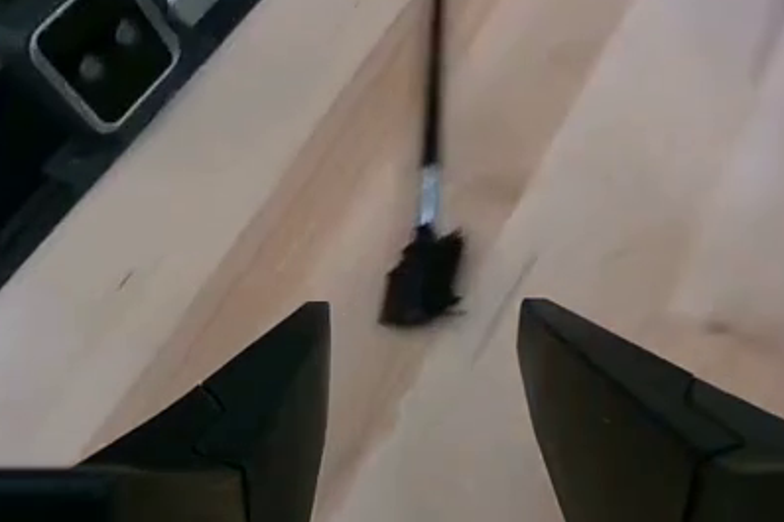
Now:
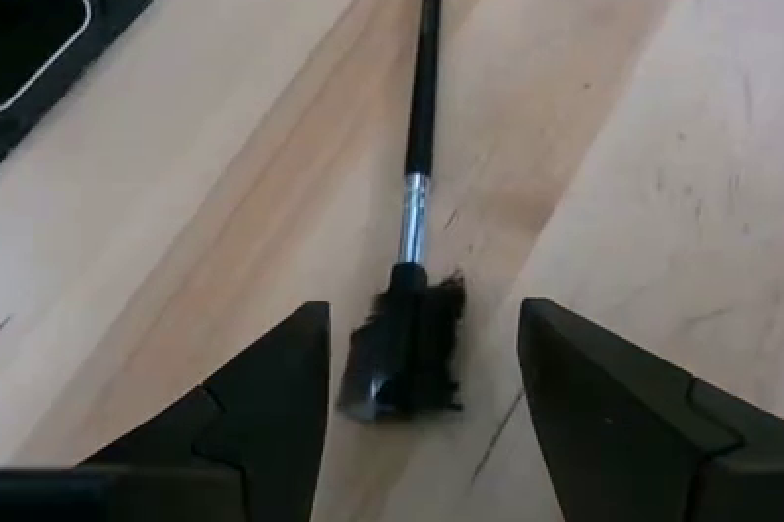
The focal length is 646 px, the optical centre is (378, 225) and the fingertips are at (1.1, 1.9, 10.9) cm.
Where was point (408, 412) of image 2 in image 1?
[425, 320]
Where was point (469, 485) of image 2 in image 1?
[472, 364]
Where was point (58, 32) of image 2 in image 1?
[153, 70]
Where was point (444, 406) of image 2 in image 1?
[451, 313]
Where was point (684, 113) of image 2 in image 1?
[614, 125]
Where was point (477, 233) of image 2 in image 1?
[473, 203]
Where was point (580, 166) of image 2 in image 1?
[543, 158]
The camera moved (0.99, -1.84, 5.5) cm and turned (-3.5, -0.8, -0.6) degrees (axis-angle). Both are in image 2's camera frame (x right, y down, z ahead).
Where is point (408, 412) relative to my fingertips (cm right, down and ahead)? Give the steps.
In image 1: (425, 320)
Lens distortion: small
Corrected for the turn = (425, 320) rotated by (3.5, 0.8, 0.6) degrees = (433, 281)
Shift in y = 281 - 412 = -131 px
Pixels from centre = 281 - 225 = 56 px
Depth = (focal length × move down - pixels from centre × move ahead) / shift = (646 × (-1.84) - 56 × 5.5) / (-131) = (-1188.64 - 308) / (-131) = -1496.64 / (-131) = 11.4 cm
Right of the camera = (x - centre x) × depth / focal length = (408 - 378) × 11.4 / 646 = 0.5 cm
Down from the camera = (y - centre y) × depth / focal length = (412 - 225) × 11.4 / 646 = 3.3 cm
Offset = (right, down, depth) - fingertips = (0.5, 3.3, 11.4) - (1.1, 1.9, 10.9) = (-0.6, 1.4, 0.5) cm
Between the fingers? maybe
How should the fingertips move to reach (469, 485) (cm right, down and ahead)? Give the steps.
In image 1: (472, 364)
Lens distortion: small
Corrected for the turn = (472, 364) rotated by (3.5, 0.8, 0.6) degrees = (479, 324)
Shift in y = 324 - 485 = -161 px
Pixels from centre = 324 - 225 = 99 px
Depth = (focal length × move down - pixels from centre × move ahead) / shift = (646 × (-1.84) - 99 × 5.5) / (-161) = (-1188.64 - 544.5) / (-161) = -1733.14 / (-161) = 10.8 cm
Right of the camera = (x - centre x) × depth / focal length = (469 - 378) × 10.8 / 646 = 1.5 cm
Down from the camera = (y - centre y) × depth / focal length = (485 - 225) × 10.8 / 646 = 4.3 cm
Offset = (right, down, depth) - fingertips = (1.5, 4.3, 10.8) - (1.1, 1.9, 10.9) = (0.4, 2.4, -0.1) cm
Between the fingers? no
